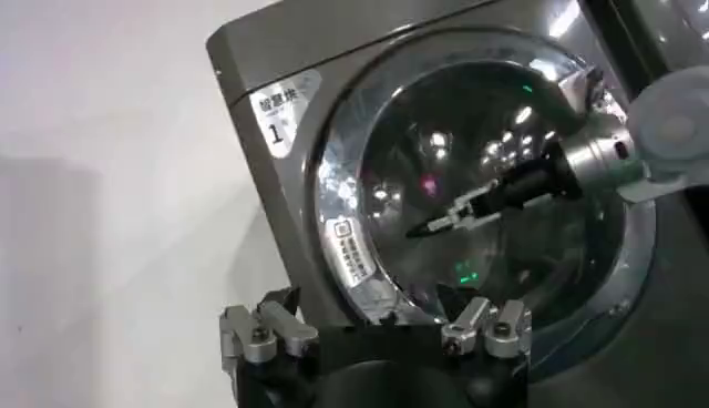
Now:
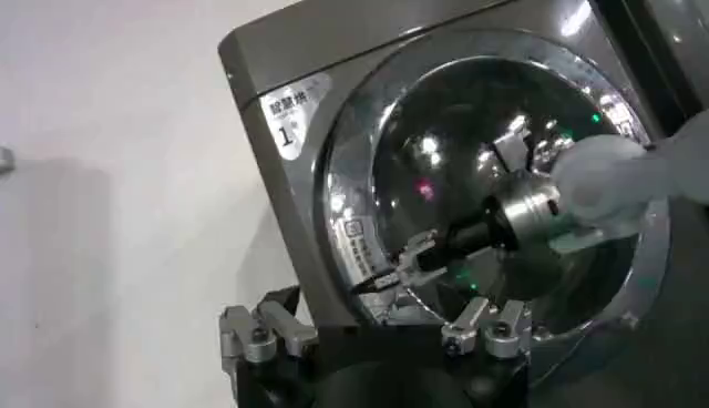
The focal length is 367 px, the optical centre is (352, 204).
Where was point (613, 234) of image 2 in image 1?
moved
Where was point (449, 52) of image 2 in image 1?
[440, 50]
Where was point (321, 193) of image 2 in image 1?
[312, 193]
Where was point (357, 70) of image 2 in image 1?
[348, 67]
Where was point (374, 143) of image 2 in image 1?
[366, 141]
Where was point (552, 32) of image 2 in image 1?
[542, 32]
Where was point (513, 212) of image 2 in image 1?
moved
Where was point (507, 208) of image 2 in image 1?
moved
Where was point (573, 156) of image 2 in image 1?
moved
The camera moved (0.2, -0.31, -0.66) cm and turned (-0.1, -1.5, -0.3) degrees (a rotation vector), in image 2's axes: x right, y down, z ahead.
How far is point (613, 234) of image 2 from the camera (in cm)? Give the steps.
In image 1: it moved, so can't triangulate
Depth by eye ~ 38.9 cm
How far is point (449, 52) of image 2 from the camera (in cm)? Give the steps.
In image 1: (440, 50)
Lens distortion: small
Without the rotation = (440, 50) rotated by (0.1, 1.5, 0.3) degrees = (451, 49)
Shift in y = 49 - 52 = -3 px, too small to triangulate
Depth by eye ~ 60.9 cm
